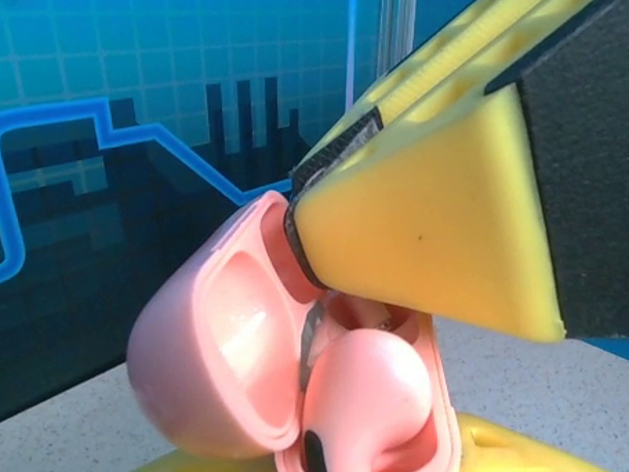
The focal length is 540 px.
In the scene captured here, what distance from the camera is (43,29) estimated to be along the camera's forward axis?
48.9 cm

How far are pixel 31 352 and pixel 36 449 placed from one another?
9.6cm

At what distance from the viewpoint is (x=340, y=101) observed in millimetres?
787

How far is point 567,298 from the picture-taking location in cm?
6.6

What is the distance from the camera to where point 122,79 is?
551 millimetres

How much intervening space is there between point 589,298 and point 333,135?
0.059 m

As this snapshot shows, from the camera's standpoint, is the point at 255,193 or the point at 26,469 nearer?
the point at 26,469

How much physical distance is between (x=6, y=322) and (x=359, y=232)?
0.555 metres

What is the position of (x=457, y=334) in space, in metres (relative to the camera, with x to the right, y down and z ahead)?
(0.186, 0.129, 0.684)

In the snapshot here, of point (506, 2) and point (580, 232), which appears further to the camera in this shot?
point (506, 2)

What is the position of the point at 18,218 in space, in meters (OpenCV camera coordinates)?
(-0.271, -0.016, 0.520)

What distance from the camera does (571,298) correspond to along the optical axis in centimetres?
6.6

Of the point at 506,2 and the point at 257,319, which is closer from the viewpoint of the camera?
the point at 257,319

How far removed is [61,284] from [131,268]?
7.5 cm

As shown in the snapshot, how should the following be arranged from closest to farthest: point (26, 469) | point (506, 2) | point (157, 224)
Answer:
1. point (506, 2)
2. point (26, 469)
3. point (157, 224)

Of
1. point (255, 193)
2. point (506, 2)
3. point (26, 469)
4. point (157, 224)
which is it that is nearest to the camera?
point (506, 2)

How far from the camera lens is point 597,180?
2.40 inches

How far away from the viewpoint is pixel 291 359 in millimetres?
69

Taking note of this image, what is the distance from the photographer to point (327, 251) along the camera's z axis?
84 mm

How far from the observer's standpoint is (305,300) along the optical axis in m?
0.084

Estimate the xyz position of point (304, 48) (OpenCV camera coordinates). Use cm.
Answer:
(-1.2, -24.3, 70.7)

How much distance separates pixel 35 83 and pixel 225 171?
0.761ft

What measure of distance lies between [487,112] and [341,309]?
1.80 inches
